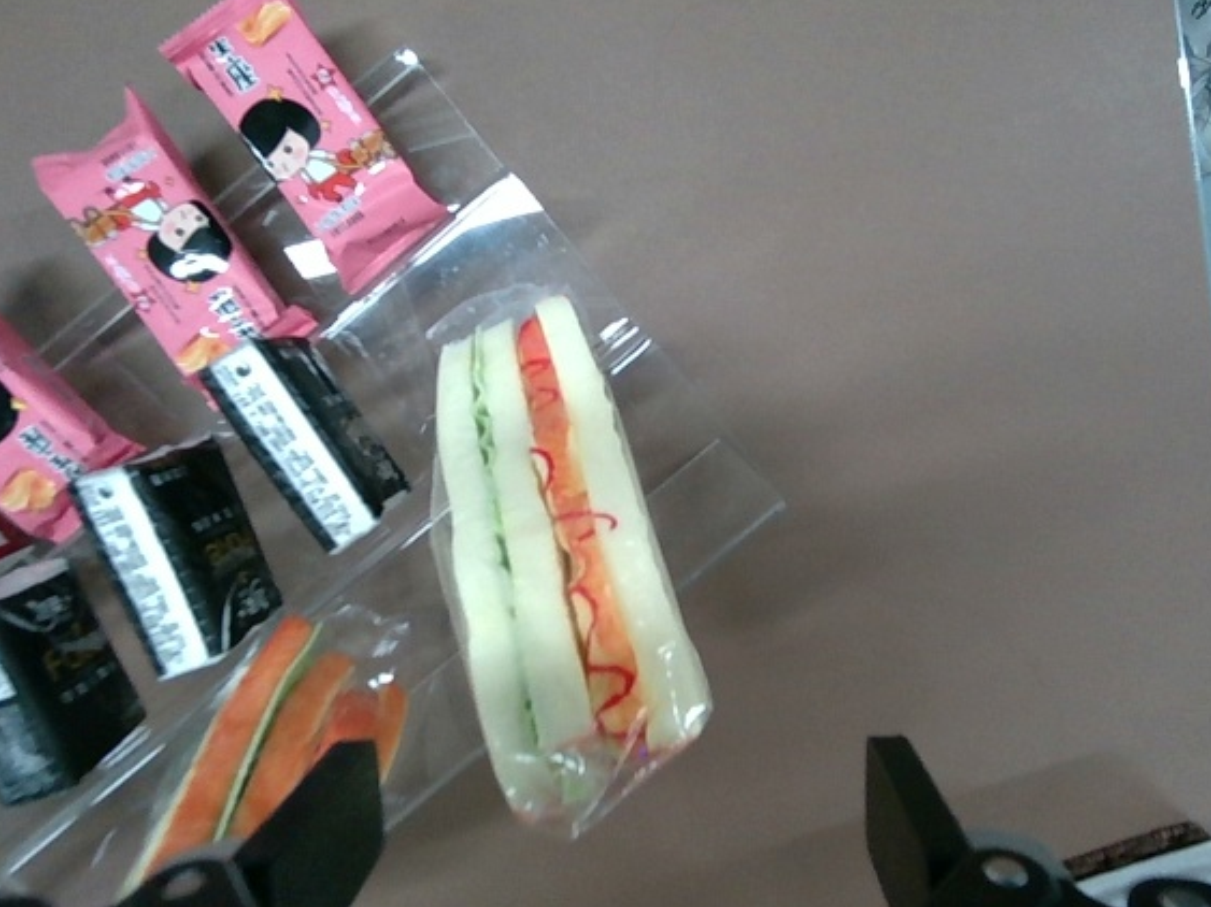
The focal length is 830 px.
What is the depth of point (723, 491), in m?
0.440
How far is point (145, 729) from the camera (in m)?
0.303
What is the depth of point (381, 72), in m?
0.393
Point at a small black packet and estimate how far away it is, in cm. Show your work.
Location: (302, 428)
Edges: (243, 346), (372, 526)
Apparent size = sqrt((372 - 243)^2 + (526 - 346)^2) = 221 px
True size ≈ 7.2 cm
Depth = focal length * true size / apparent size = 830 * 7.2 / 221 = 27.0 cm
